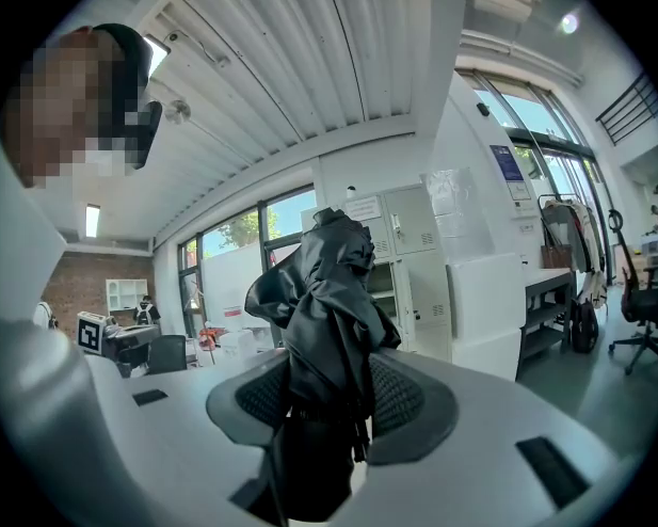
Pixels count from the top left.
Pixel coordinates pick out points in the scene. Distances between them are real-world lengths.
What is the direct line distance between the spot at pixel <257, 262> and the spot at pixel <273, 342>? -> 4.7ft
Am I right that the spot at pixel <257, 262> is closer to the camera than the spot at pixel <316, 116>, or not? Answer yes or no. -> no
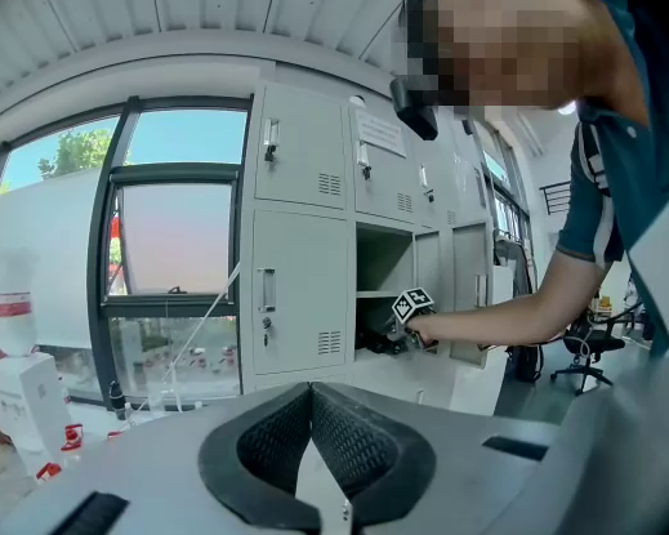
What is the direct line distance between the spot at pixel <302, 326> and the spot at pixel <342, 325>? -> 0.5ft
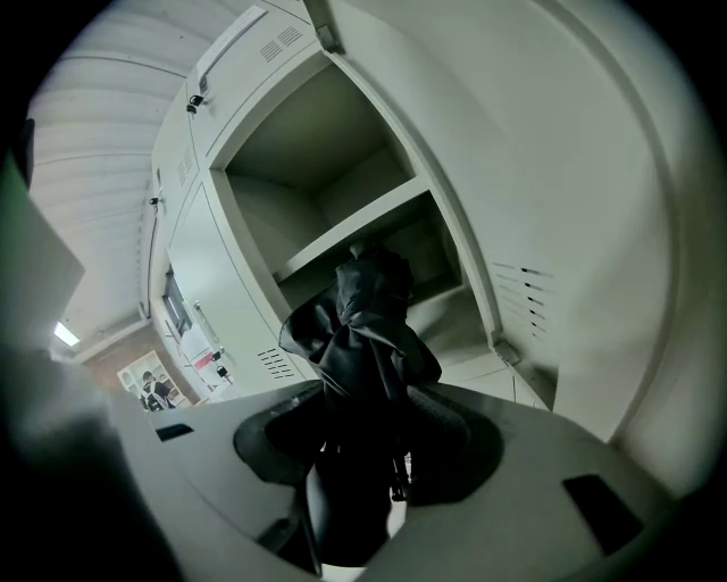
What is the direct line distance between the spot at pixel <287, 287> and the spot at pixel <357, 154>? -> 1.6ft
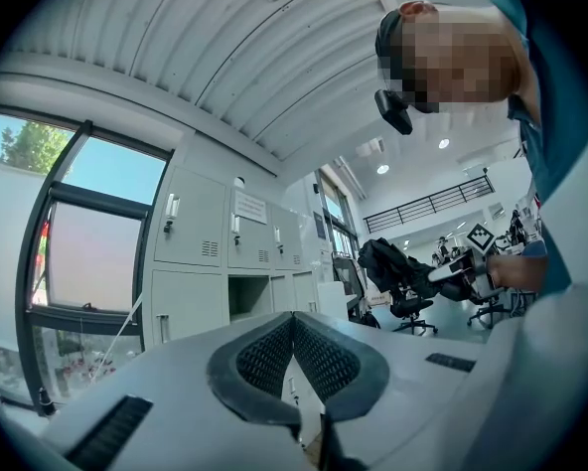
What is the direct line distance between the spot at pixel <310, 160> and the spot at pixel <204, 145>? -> 4.8ft
